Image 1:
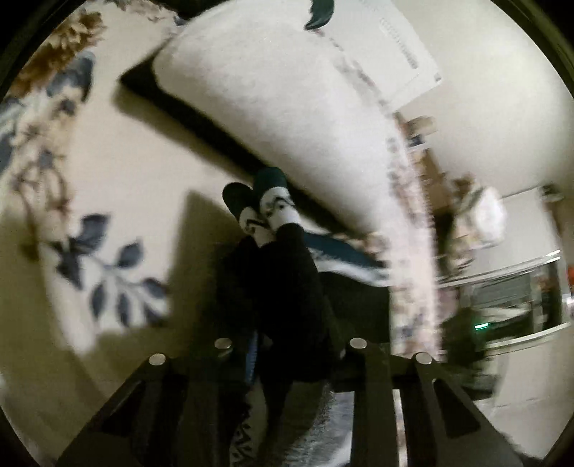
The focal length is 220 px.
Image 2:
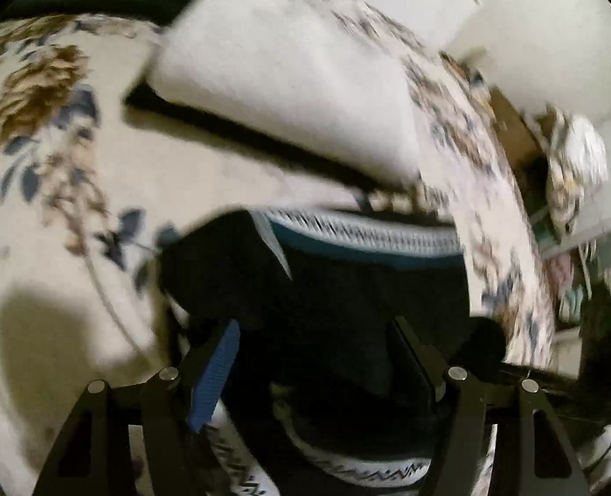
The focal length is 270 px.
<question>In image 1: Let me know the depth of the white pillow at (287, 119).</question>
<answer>0.13 m</answer>
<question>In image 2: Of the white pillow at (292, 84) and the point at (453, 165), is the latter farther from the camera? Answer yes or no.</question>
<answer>Yes</answer>
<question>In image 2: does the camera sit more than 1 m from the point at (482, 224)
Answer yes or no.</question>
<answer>No</answer>
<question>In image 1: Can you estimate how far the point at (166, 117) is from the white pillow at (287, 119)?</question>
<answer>0.09 m</answer>
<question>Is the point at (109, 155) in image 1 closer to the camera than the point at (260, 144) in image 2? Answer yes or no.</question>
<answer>Yes</answer>
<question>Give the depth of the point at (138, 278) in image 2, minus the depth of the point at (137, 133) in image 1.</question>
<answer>0.05 m</answer>
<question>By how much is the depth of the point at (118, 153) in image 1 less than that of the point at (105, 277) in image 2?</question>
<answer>0.05 m</answer>
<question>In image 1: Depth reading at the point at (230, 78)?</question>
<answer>0.10 m</answer>
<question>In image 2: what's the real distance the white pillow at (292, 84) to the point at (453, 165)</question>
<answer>0.38 m</answer>
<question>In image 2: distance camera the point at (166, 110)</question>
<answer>0.21 m</answer>
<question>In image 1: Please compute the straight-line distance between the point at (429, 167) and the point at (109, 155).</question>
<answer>1.91 m</answer>
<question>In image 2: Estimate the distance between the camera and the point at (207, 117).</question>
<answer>0.23 m</answer>
